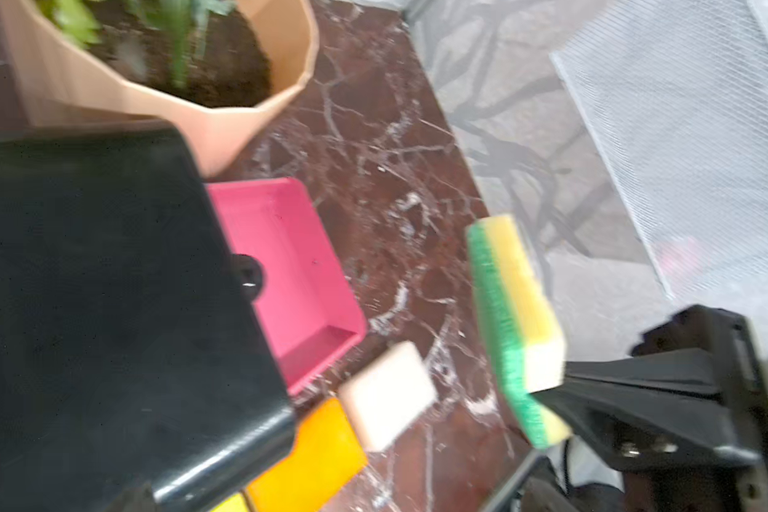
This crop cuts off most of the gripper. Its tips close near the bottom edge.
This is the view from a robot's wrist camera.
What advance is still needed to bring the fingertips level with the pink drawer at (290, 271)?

~0.324 m

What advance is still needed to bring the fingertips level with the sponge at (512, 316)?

~0.083 m

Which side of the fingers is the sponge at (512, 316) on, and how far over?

Right 0.073 m

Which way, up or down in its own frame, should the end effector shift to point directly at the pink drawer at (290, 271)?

Down

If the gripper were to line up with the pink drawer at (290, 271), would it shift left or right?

Left

